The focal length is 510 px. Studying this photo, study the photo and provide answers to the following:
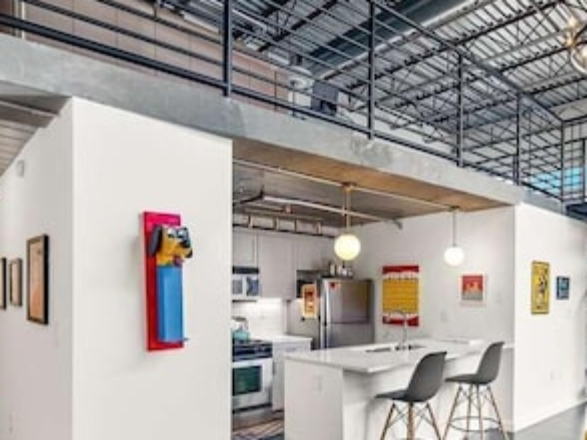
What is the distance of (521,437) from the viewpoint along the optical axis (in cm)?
465

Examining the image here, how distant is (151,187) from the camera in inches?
122

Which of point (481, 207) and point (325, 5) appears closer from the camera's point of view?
point (481, 207)

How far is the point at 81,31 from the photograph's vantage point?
18.1 feet

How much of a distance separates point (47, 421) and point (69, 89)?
186 centimetres

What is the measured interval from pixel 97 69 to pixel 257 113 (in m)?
0.90

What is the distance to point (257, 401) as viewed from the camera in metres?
6.14

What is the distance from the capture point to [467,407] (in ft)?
15.7

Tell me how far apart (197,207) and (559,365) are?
190 inches

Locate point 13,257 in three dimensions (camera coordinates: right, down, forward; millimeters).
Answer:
(-2003, 328, 4266)

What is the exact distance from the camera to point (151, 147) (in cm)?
311

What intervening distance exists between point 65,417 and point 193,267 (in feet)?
3.35

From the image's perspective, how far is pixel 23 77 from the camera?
2.81 meters

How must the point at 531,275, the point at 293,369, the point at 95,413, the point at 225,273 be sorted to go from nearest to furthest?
the point at 95,413
the point at 225,273
the point at 293,369
the point at 531,275

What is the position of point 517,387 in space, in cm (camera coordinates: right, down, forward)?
(239, 178, 493)

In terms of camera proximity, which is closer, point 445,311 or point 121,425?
point 121,425

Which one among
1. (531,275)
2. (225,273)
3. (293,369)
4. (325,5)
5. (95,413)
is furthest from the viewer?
(325,5)

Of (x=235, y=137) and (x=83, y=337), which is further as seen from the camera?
(x=235, y=137)

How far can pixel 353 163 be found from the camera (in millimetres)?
3914

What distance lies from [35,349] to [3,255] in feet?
4.99

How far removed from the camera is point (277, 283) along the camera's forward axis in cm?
770

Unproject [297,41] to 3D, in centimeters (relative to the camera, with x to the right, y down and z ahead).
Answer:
(15, -230, 731)

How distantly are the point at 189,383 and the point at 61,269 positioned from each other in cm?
91
